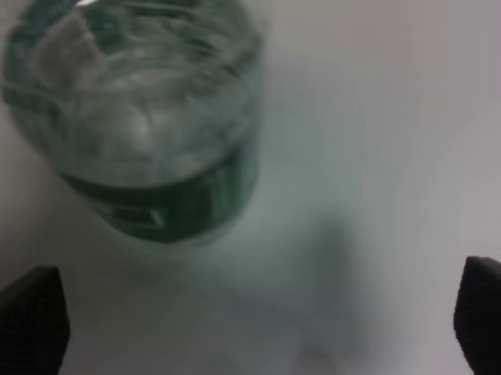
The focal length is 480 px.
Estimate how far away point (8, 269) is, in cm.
15.5
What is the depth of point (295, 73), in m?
0.192
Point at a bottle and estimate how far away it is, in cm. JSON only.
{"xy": [149, 117], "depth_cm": 18.2}
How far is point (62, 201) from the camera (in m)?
0.166
